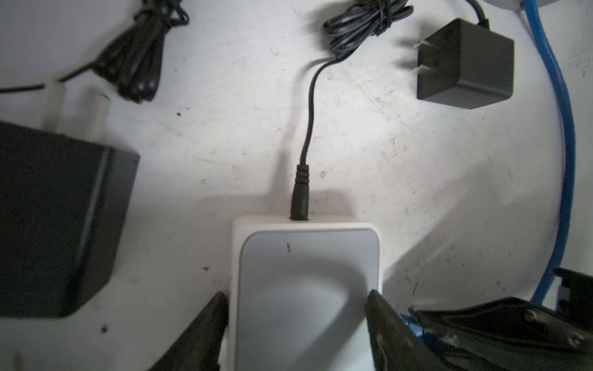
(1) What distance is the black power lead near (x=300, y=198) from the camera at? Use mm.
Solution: Close to 94 millimetres.
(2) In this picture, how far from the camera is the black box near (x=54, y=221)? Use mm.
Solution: Around 58 millimetres.
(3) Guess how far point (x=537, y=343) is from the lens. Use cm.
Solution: Approximately 9.1 centimetres.
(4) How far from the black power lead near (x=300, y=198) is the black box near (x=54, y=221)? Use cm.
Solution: 7.8 centimetres
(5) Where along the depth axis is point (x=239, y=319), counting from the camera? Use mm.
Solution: I'd say 77 millimetres.
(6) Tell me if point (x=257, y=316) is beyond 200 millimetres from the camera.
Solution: Nope.
